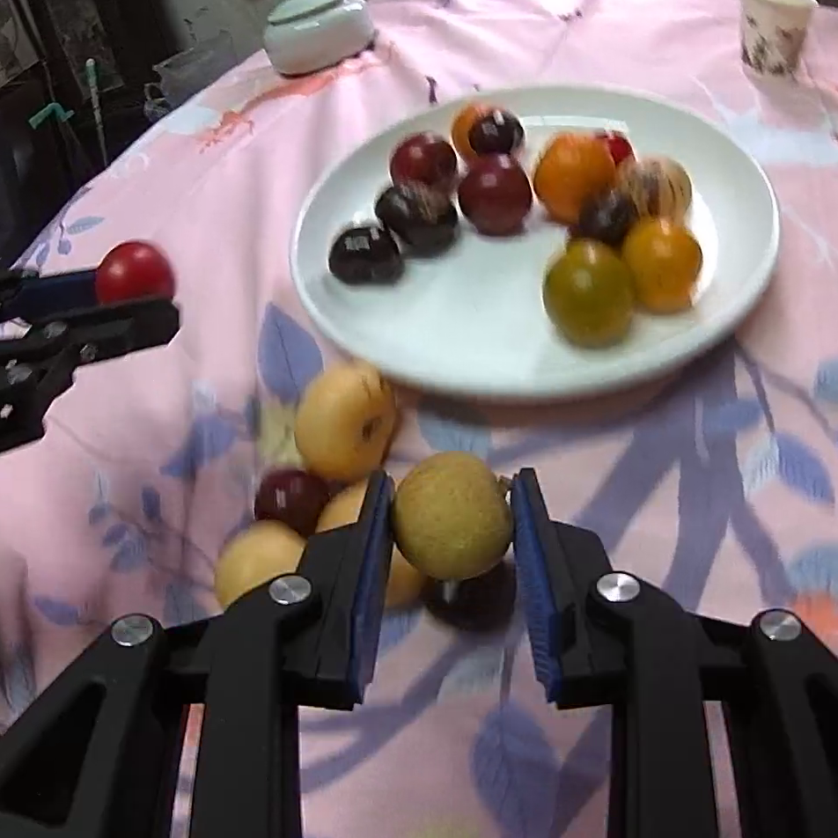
Given the paper cup, is the small yellow fruit seen at (348, 412) left or right of it in the image? Return JSON.
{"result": "left"}

If the paper cup were slid to the small yellow fruit seen at (348, 412), which way would it move in the image, down or up? Return JSON.
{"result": "down"}

The small yellow fruit seen at (348, 412) is fixed in place. Closer to the camera or farther from it: which way does the paper cup have to go to reach it? Return JSON.
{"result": "closer"}

Does the small yellow fruit seen at (348, 412) have a width below 2 centimetres? Return JSON.
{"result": false}

